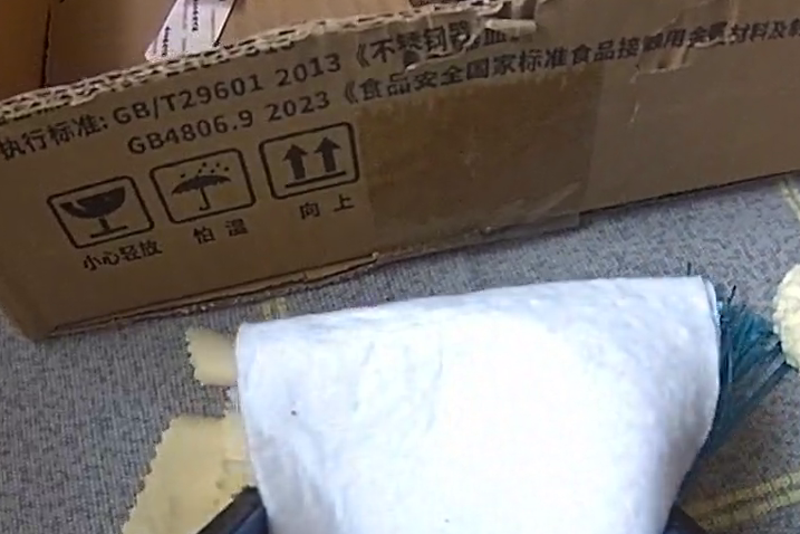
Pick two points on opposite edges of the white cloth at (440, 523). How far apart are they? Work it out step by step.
Physical size ≈ 6.3 cm
Endpoints: (271, 531), (666, 514)
Apparent size = √((666 − 271)² + (531 − 514)²) = 395 px
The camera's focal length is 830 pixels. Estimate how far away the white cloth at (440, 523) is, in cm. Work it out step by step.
Distance = focal length × physical size / apparent size = 830 × 6.3 / 395 = 13.2 cm
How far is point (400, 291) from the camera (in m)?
0.21
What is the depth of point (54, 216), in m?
0.17
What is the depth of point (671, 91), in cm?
18.5
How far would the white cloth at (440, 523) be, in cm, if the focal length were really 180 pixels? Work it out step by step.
Distance = focal length × physical size / apparent size = 180 × 6.3 / 395 = 2.9 cm
